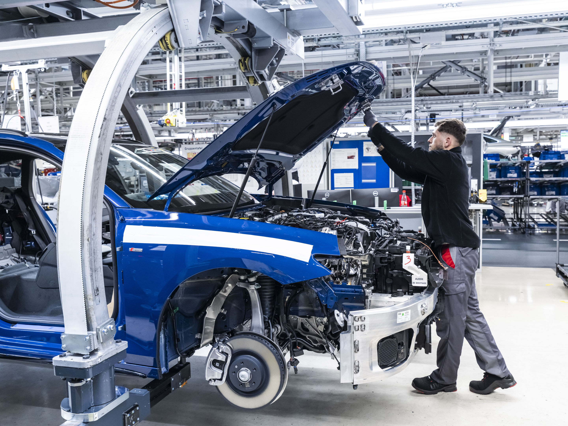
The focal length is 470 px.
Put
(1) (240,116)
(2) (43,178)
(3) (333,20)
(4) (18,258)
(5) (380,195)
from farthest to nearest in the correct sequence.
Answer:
(1) (240,116), (2) (43,178), (5) (380,195), (4) (18,258), (3) (333,20)

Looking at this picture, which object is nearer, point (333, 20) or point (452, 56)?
point (333, 20)

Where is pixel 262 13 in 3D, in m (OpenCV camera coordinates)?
(-0.14, -1.28, 2.99)

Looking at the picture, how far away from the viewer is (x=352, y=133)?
17094mm

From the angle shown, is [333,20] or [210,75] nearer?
[333,20]

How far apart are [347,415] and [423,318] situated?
84 cm

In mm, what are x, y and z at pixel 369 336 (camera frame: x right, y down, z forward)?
(414, 595, 2244)

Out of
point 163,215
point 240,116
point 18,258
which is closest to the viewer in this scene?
point 163,215

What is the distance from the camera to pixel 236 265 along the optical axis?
88.4 inches

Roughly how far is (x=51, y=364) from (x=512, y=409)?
276 cm

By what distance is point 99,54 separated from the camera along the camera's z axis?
382 cm

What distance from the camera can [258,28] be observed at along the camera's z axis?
3.03m

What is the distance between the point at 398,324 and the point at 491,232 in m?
11.0

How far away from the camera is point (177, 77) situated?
17.9 feet

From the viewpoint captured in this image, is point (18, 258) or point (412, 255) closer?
point (412, 255)

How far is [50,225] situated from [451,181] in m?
3.08

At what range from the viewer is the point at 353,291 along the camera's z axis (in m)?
2.39

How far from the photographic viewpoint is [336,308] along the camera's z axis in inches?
92.9

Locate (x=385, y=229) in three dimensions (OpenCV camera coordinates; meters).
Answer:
(0.68, 0.11, 3.13)

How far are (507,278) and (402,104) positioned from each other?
5369 mm

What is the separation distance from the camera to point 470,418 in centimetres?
274

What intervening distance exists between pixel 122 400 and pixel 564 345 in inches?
141

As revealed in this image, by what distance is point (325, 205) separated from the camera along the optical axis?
3699 mm
